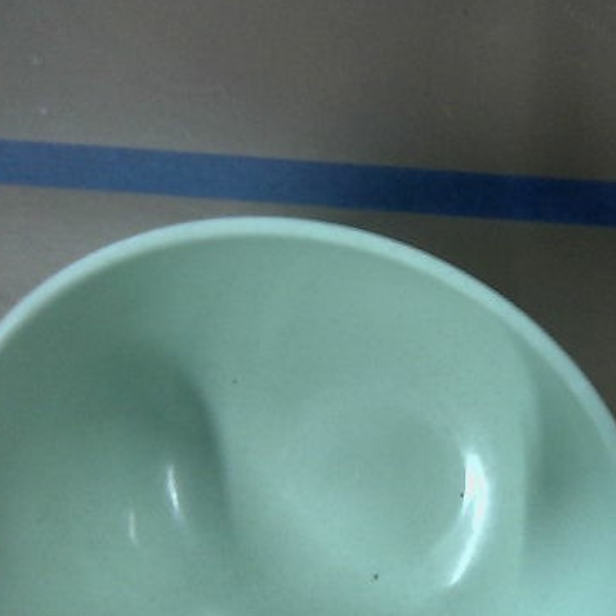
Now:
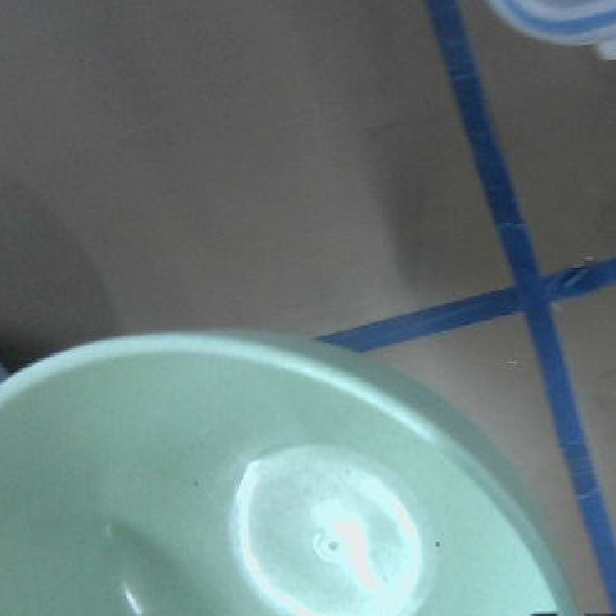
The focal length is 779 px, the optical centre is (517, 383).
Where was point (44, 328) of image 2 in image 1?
out of view
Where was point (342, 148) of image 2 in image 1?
out of view
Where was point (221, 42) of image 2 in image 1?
out of view
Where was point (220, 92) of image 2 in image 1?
out of view
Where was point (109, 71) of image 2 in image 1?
out of view
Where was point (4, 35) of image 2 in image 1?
out of view
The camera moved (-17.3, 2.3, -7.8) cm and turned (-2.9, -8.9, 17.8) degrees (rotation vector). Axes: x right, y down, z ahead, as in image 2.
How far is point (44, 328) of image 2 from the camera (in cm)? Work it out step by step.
In image 1: out of view, so can't triangulate
Depth ≈ 30.1 cm
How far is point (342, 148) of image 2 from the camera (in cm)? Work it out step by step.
In image 1: out of view, so can't triangulate
Depth ≈ 26.9 cm
